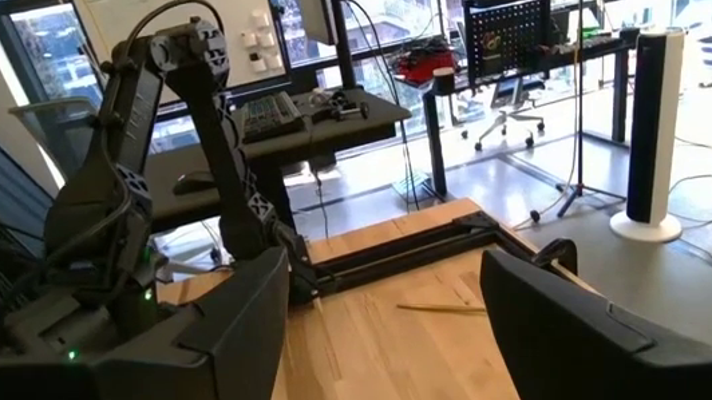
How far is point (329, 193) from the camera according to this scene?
10.612 ft

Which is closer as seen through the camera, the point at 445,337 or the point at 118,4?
the point at 445,337

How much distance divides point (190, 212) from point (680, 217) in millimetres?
2309

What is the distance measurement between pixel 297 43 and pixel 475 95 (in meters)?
1.534

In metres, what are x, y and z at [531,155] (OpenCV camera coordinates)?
(1.308, -0.329, 3.210)

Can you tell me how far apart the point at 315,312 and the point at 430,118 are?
2.119 meters

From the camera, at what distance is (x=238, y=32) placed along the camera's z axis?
2967mm

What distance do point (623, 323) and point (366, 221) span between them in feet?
8.708

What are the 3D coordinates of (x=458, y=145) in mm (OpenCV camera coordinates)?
(861, -463, 3640)

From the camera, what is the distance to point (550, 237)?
7.255ft

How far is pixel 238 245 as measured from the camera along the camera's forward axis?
2.025 feet

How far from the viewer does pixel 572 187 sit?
2.571 m

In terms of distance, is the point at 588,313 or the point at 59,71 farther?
the point at 59,71

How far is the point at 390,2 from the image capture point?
3.409 m

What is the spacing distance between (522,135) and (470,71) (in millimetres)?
1483

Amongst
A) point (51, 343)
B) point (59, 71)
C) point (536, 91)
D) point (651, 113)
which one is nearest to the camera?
point (51, 343)

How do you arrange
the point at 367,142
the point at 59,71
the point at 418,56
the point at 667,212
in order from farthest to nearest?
1. the point at 59,71
2. the point at 418,56
3. the point at 667,212
4. the point at 367,142

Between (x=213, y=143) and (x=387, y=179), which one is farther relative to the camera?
(x=387, y=179)

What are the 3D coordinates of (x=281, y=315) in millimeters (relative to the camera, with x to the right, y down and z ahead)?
(-16, 25, 95)

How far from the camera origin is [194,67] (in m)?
0.506

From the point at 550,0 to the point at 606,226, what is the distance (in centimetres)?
118.1

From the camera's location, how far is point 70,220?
0.359m

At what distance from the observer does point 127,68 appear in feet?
1.410
